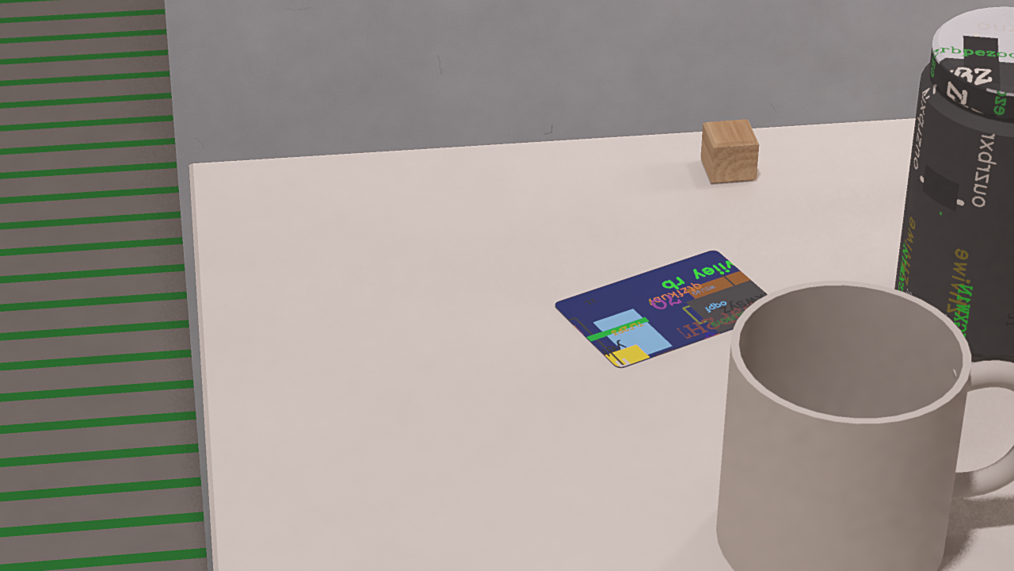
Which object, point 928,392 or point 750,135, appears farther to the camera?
point 750,135

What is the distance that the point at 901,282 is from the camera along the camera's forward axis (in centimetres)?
106.9

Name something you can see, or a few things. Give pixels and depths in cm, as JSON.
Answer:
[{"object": "card", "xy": [662, 308], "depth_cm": 108.7}]

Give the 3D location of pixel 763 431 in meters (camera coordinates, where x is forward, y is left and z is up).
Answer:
(0.901, -0.092, -0.053)

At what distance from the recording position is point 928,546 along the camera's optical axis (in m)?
0.929

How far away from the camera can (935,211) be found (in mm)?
1029

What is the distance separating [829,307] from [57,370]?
1.437 meters

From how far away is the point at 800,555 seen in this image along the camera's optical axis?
36.17 inches

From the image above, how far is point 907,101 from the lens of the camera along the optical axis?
1643mm

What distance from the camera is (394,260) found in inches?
43.92

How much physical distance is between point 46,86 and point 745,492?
1.894m

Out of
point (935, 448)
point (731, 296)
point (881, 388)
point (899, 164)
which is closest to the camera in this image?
point (935, 448)

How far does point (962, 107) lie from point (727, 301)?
0.147 m

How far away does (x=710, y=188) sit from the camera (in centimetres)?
116.7

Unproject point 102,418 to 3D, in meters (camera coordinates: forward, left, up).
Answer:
(2.230, 0.361, -0.118)

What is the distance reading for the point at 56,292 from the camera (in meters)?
2.387

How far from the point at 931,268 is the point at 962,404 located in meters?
0.149

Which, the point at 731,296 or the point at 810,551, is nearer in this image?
the point at 810,551
